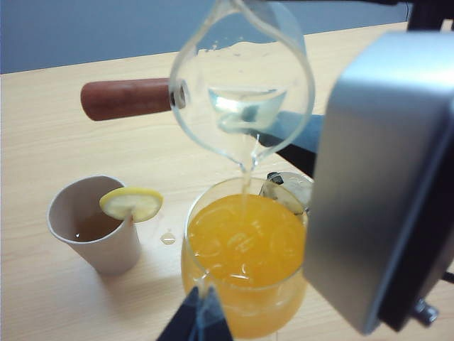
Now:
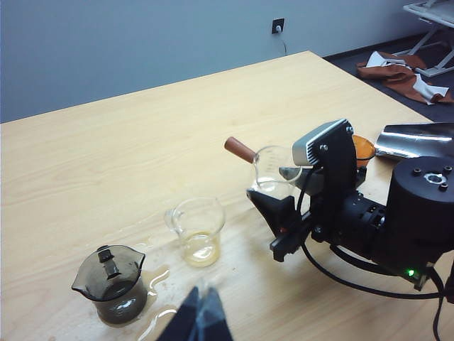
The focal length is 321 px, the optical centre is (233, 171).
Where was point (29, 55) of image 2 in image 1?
out of view
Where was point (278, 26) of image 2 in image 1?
out of view
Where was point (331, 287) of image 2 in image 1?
out of view
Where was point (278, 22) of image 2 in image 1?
out of view
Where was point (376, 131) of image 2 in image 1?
out of view
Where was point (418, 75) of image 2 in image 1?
out of view
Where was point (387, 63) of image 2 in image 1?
out of view
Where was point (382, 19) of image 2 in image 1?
out of view
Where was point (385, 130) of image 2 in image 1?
out of view
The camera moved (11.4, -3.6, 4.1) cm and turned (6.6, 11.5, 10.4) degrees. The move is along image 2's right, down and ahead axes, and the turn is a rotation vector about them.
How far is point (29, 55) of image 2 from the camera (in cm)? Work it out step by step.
In image 1: out of view, so can't triangulate
Depth by eye ≈ 148.5 cm
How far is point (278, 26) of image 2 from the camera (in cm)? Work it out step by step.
In image 1: out of view, so can't triangulate
Depth by eye ≈ 214.2 cm
